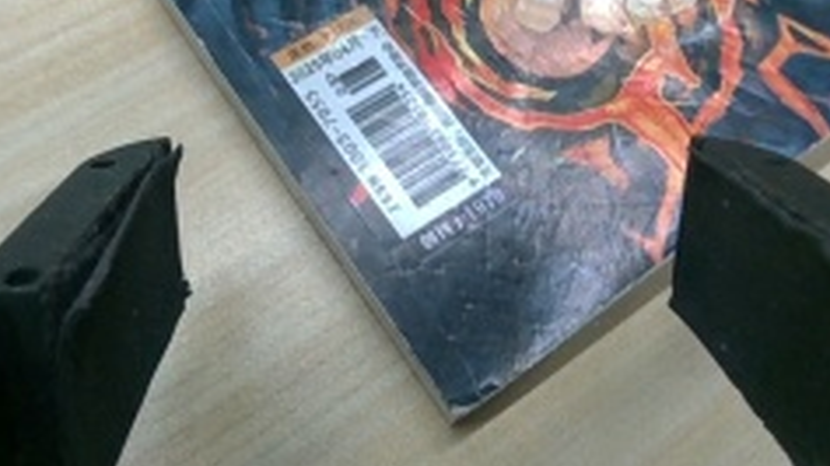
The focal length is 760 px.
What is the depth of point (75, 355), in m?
0.07
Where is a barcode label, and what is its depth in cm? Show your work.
Position in the image: (411, 152)
Endpoints: (323, 30), (452, 209)
Span in pixels = sqrt((452 - 323)^2 + (209 - 30)^2) = 221 px
Real span ≈ 4.2 cm
Distance from the camera = focal length * real span / span in pixels = 760 * 4.2 / 221 = 14.4 cm
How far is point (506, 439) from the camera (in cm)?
11.5
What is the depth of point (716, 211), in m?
0.09
